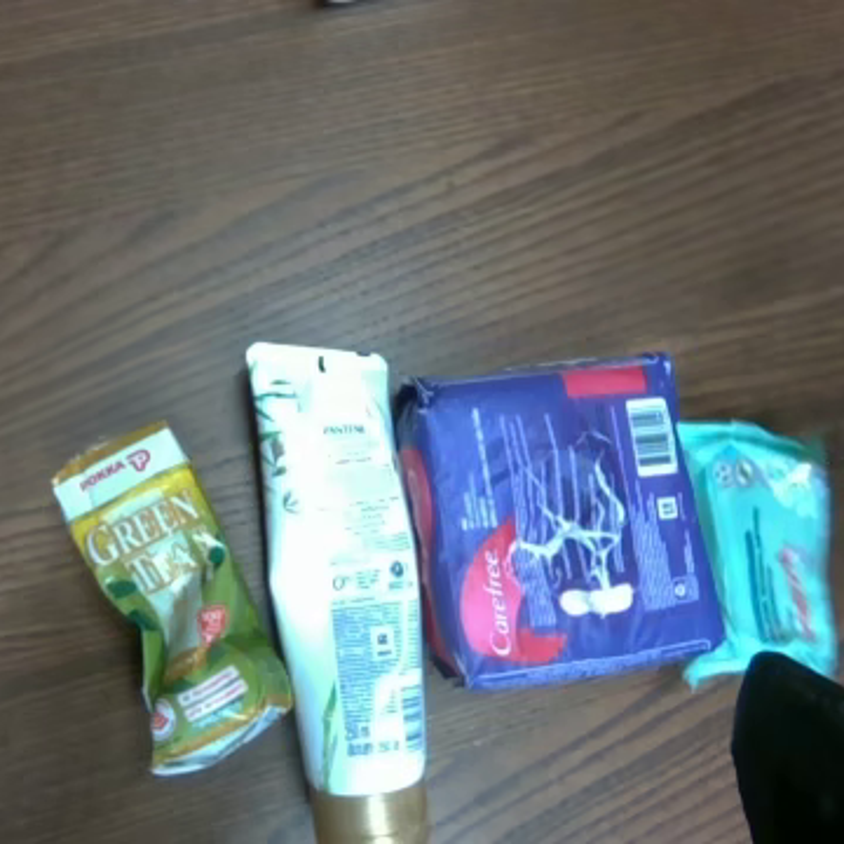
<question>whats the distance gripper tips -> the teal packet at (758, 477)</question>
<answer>12.6 inches</answer>
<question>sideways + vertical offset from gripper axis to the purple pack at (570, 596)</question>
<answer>3.9 inches right / 4.9 inches down</answer>
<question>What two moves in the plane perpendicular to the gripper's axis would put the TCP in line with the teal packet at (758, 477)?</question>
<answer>7.8 inches right / 4.0 inches down</answer>
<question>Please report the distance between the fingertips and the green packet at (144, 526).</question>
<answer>8.5 inches</answer>
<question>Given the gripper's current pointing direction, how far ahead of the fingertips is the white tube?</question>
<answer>7.5 inches</answer>
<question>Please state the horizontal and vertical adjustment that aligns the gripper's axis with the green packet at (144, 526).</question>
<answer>2.8 inches left / 3.8 inches down</answer>
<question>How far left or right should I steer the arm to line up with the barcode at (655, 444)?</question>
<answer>5.5 inches right</answer>
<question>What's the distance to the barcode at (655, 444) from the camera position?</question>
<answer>12.6 inches</answer>
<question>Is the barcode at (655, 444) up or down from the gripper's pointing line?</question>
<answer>down</answer>
